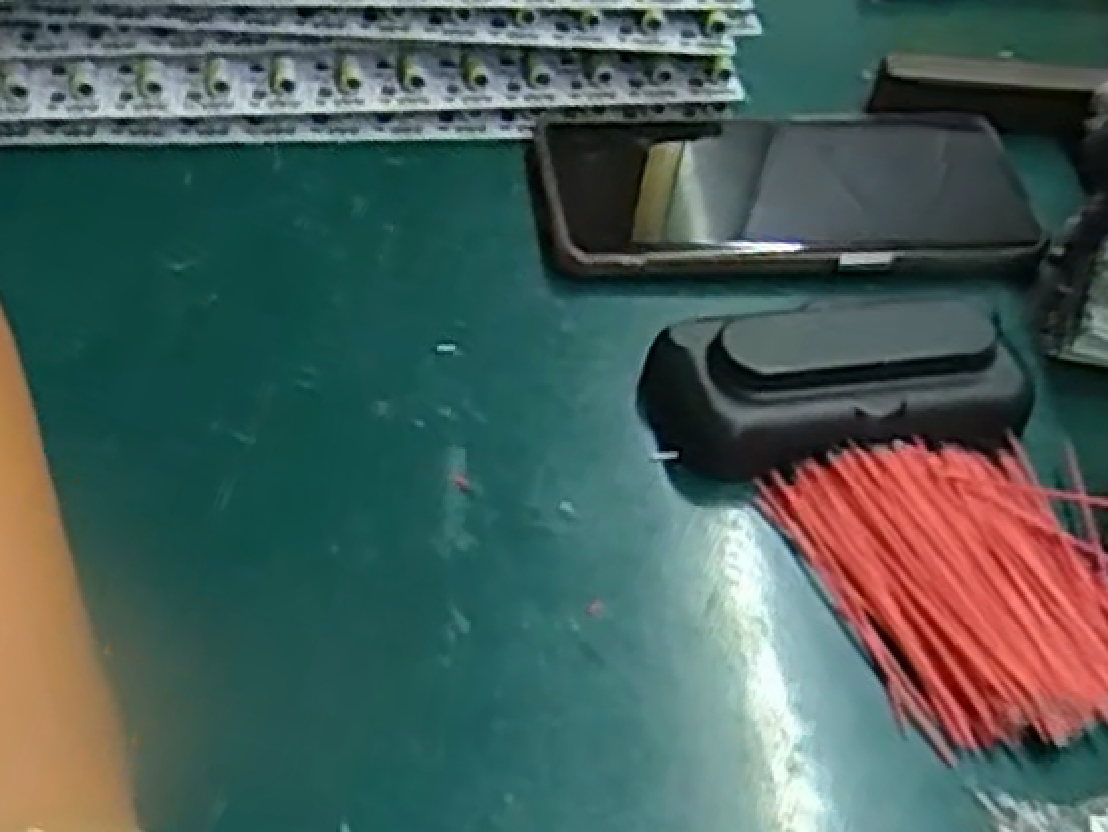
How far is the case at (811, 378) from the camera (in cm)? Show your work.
Edges: (639, 413), (1020, 363)
True size ≈ 11.0 cm
Size in pixels = sqrt((1020 - 639)^2 + (413 - 363)^2) = 384 px
Focal length ≈ 1370 px
Depth = focal length * true size / size in pixels = 1370 * 11.0 / 384 = 39.2 cm
